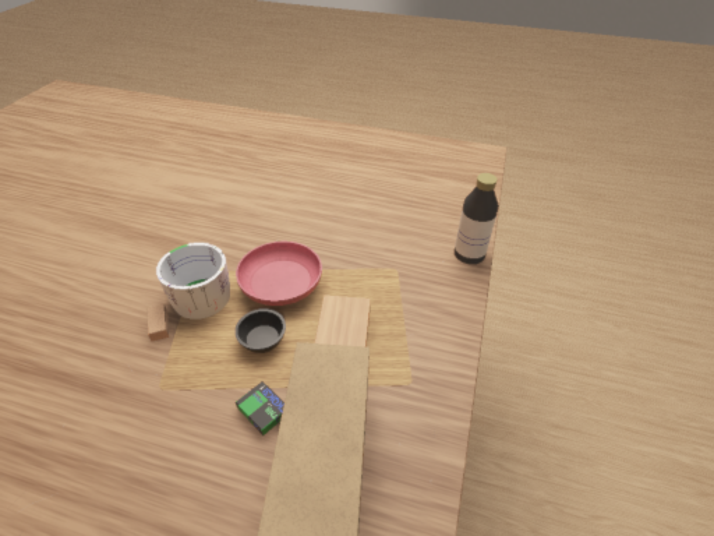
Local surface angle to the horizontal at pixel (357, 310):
0 deg
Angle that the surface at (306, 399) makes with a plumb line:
90 deg
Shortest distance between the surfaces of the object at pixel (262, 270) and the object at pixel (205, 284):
1 cm
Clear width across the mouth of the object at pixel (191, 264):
9 cm
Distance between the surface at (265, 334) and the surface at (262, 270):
13 cm
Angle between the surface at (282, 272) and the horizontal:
0 deg
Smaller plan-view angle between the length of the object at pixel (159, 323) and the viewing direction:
20 deg
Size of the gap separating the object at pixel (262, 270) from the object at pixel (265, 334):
1 cm
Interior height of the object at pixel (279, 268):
3 cm
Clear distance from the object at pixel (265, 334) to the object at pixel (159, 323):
10 cm
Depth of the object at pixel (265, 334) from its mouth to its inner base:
2 cm
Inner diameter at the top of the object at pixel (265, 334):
6 cm
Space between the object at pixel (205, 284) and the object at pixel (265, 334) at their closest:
5 cm
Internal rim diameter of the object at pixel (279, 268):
13 cm
